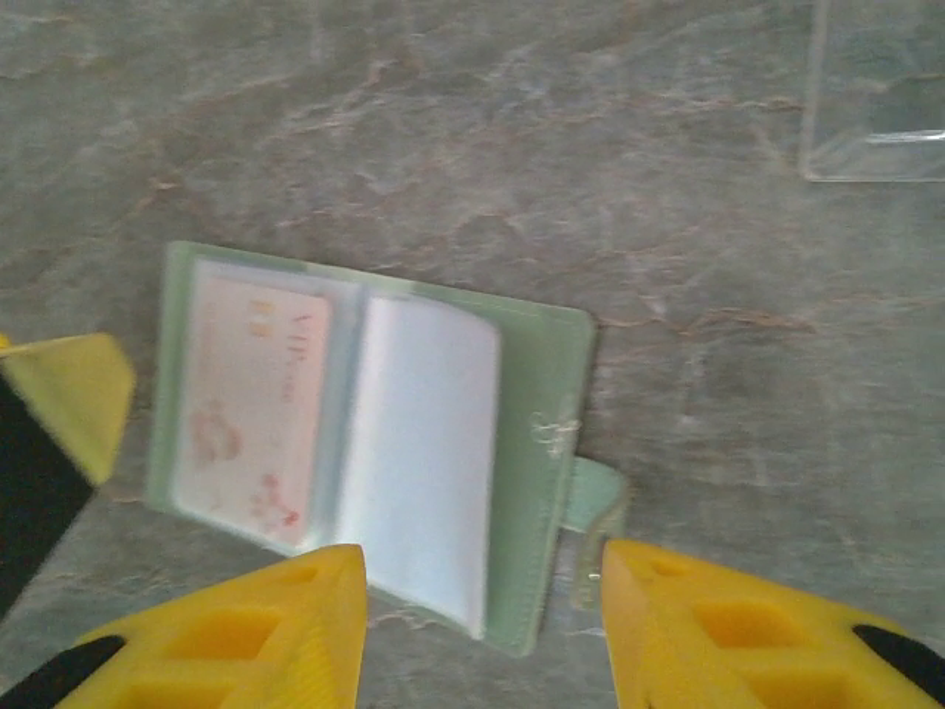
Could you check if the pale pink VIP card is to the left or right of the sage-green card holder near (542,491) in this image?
Left
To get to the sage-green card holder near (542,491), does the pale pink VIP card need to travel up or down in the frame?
Down
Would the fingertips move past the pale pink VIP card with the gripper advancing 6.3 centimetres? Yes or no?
No
